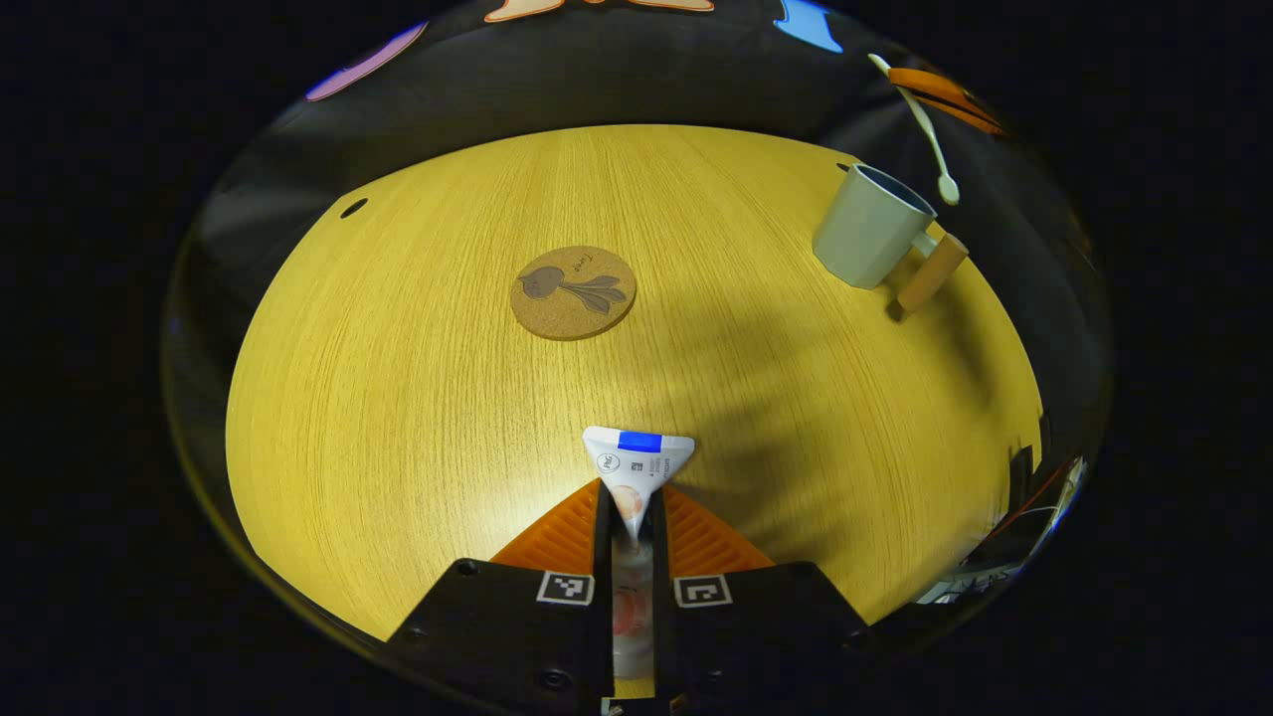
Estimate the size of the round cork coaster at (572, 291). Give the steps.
True span ≈ 8.5 cm
Edges: (511, 303), (635, 282)
Span in the image = √((635 - 511)² + (303 - 282)²) = 126 px
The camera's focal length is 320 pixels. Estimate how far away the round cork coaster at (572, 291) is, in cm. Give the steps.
Depth = focal length · true span / span in the image = 320 · 8.5 / 126 = 21.6 cm
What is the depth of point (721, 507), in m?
0.147
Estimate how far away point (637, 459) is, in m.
0.128
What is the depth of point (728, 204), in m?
0.259
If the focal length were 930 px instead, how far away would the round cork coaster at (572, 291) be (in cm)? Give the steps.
Depth = focal length · true span / span in the image = 930 · 8.5 / 126 = 62.7 cm
